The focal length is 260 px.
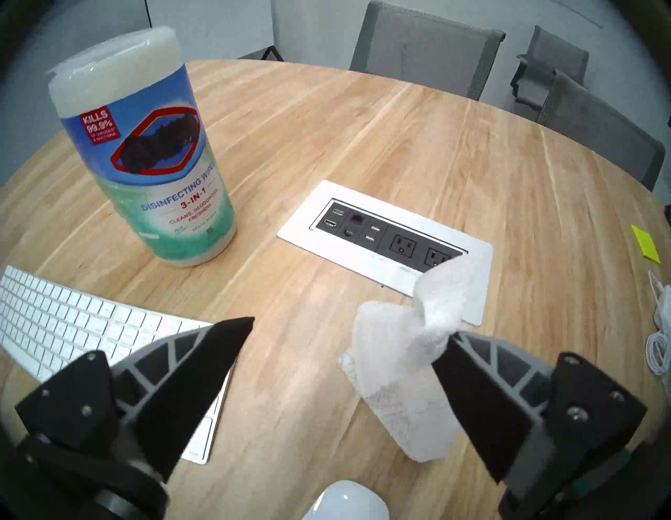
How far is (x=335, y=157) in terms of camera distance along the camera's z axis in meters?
0.405

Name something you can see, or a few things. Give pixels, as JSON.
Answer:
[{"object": "white wipe", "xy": [400, 363]}]

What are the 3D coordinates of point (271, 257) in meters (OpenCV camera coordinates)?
(-0.069, 0.003, 0.287)

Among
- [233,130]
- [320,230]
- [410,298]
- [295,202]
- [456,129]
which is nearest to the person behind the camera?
[410,298]

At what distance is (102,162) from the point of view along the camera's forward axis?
0.155 meters

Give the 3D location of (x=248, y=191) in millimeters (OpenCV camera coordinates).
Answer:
(-116, -87, 350)

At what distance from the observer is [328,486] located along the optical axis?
0.166 m

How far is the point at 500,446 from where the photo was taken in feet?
0.184

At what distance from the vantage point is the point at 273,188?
0.355 meters

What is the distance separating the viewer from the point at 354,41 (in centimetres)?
192.4

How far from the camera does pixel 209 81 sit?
0.604m

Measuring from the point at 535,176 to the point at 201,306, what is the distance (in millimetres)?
557

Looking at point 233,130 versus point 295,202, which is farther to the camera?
point 233,130

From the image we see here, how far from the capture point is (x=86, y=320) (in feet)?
0.727

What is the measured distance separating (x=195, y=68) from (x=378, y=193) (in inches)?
29.70

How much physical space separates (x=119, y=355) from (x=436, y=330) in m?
0.274

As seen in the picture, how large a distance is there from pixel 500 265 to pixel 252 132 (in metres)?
0.445

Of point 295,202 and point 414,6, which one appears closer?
point 295,202
